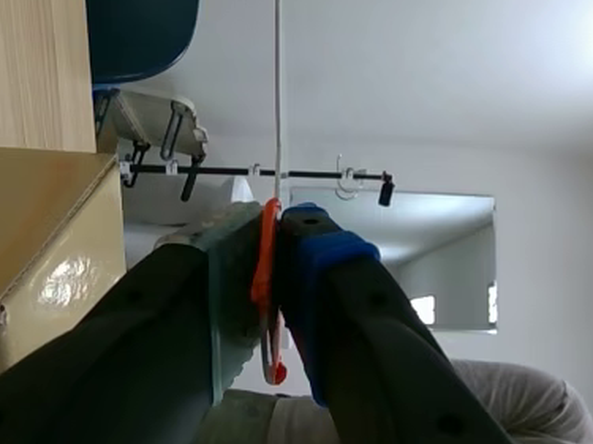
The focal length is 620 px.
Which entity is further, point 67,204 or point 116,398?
point 67,204

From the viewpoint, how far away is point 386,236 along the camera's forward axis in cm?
314.6

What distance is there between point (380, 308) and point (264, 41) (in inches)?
73.05

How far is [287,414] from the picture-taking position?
1.126 meters

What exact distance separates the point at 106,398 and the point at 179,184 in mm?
2488

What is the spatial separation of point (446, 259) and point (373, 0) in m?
1.670

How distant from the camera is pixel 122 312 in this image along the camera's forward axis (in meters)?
0.085

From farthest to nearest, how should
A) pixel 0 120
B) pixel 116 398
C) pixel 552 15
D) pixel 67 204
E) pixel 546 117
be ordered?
pixel 546 117, pixel 552 15, pixel 0 120, pixel 67 204, pixel 116 398

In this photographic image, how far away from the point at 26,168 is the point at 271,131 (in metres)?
2.413

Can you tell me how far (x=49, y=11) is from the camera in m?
0.426

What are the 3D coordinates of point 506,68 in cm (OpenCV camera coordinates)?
(66.9, -48.8, 192.1)

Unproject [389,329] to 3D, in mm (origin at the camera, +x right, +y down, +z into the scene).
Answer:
(12, 14, 81)

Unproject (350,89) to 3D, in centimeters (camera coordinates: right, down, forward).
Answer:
(18.8, -46.4, 214.7)

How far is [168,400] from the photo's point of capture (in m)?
0.088

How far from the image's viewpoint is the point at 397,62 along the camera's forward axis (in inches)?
75.84

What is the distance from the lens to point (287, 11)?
1687 millimetres

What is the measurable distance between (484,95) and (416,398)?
2195 millimetres

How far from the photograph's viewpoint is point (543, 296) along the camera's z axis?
2532mm

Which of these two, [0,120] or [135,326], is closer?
[135,326]

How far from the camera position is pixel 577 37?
1.698m

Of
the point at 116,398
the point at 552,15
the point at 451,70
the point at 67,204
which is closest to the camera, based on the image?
the point at 116,398

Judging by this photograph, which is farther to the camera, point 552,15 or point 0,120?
point 552,15

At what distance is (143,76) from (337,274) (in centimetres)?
52.7
